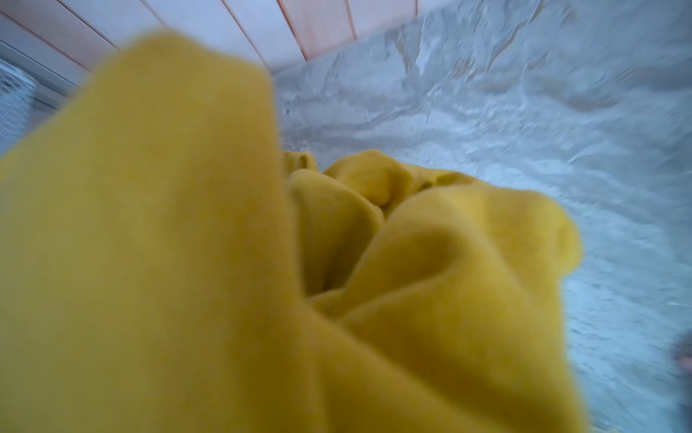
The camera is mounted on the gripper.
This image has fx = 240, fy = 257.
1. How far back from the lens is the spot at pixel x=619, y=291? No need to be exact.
16 cm
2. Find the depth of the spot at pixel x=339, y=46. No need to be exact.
28 cm
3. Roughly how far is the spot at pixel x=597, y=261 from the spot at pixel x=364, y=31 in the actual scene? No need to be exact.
29 cm
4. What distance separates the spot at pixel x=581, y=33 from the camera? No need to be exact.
20 cm
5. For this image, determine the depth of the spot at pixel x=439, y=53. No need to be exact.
24 cm
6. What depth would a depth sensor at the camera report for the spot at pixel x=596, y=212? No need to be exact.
17 cm
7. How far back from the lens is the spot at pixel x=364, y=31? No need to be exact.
28 cm
